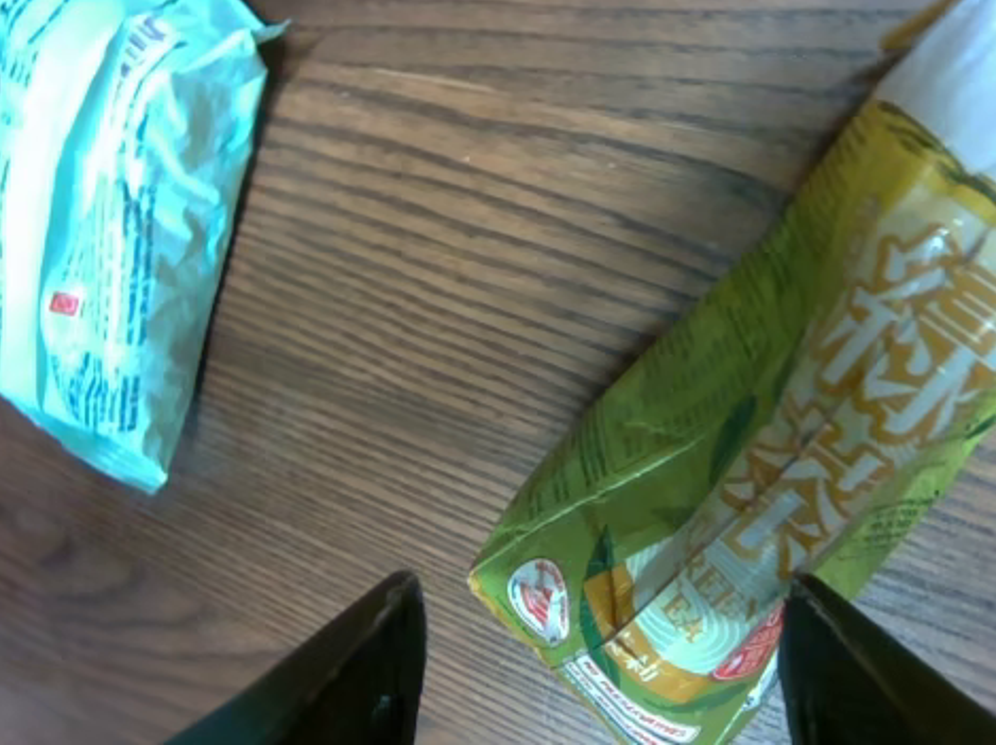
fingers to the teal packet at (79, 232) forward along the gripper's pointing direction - 8.0 centimeters.
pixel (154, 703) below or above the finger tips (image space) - Below.
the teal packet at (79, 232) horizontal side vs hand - Left.
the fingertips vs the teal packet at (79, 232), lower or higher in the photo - Lower.
